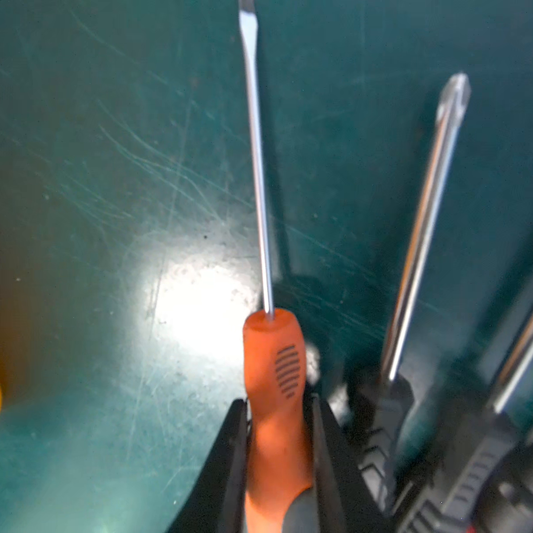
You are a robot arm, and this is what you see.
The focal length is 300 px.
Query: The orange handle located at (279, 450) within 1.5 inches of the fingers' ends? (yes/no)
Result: Yes.
